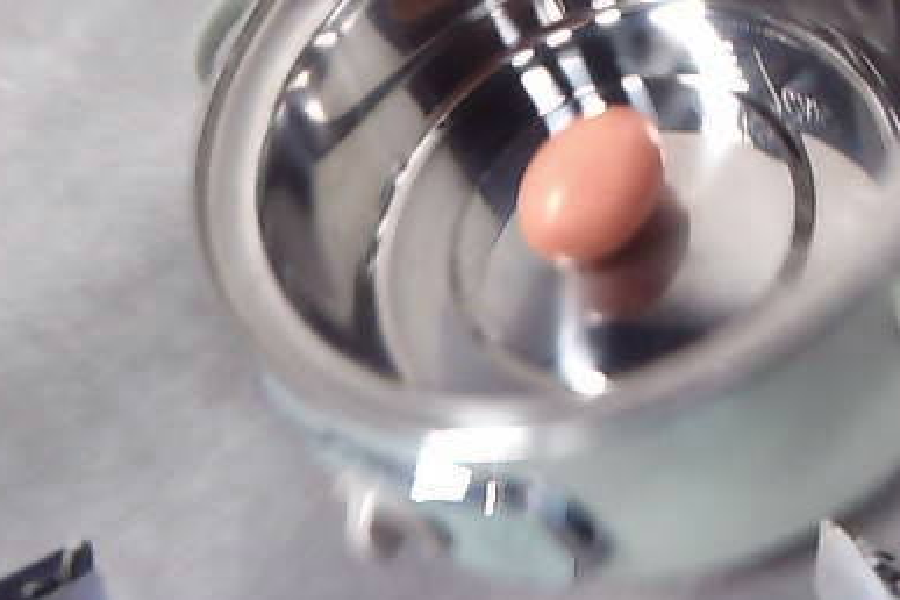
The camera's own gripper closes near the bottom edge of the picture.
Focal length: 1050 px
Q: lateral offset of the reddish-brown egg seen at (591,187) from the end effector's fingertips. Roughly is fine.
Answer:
Right by 4 cm.
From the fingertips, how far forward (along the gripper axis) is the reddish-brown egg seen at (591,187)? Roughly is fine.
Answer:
22 cm.
